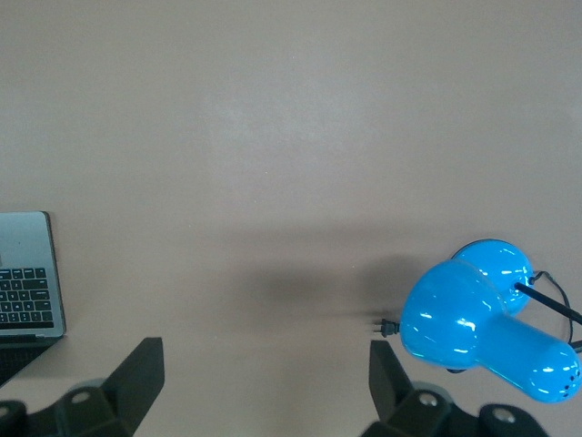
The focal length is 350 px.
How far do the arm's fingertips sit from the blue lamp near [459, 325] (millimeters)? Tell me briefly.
Roughly 233 mm.
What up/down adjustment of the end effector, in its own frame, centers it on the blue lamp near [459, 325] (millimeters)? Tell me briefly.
Go 56 mm down.
